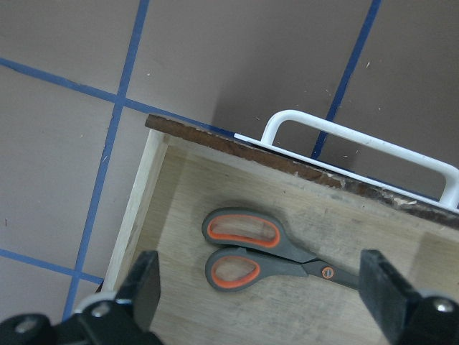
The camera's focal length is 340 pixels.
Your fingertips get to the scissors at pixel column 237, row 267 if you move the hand 1.3cm left, 7.9cm down and 13.5cm forward.
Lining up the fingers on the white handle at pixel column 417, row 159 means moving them 12.8cm right and 2.6cm up.
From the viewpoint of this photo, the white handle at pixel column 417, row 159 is 26.1cm away.
